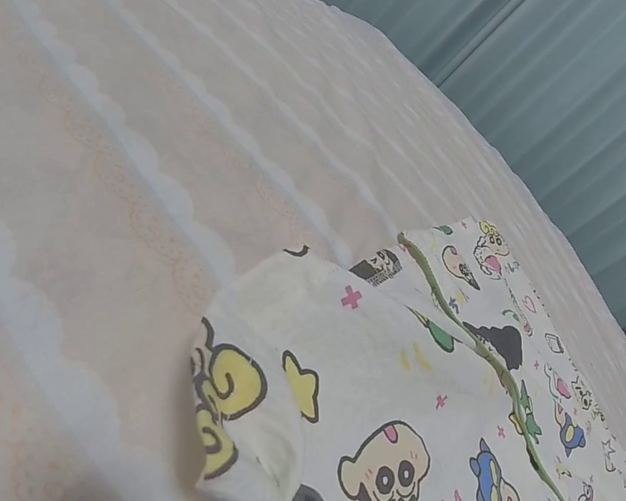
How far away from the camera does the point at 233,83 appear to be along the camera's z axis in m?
0.254

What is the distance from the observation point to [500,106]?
1.337 meters

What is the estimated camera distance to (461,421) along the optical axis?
15.8 cm

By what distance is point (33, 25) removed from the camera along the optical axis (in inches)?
6.39

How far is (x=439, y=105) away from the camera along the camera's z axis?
2.823 feet

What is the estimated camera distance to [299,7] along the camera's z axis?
62.7cm

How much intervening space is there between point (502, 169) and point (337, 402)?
1.004 m

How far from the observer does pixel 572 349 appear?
1.418 ft

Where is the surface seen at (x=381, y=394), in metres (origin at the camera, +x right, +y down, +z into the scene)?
(0.026, 0.052, 0.130)

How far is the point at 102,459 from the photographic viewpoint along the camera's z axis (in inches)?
2.98

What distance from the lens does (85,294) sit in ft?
0.330

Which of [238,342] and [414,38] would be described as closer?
[238,342]

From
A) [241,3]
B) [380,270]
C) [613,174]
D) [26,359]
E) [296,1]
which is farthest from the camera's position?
[613,174]

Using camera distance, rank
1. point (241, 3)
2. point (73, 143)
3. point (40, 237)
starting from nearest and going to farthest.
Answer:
point (40, 237) < point (73, 143) < point (241, 3)

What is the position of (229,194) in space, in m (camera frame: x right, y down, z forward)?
(-0.040, -0.027, 0.174)

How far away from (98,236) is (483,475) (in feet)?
0.661

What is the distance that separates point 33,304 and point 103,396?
0.111ft

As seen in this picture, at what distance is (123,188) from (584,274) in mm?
1249

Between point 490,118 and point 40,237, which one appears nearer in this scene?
point 40,237

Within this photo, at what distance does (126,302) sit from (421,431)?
12.1cm

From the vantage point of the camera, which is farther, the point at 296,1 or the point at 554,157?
the point at 554,157

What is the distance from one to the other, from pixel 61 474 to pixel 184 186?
122 mm

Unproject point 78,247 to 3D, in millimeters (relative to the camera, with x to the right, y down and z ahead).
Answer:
(-76, -3, 108)
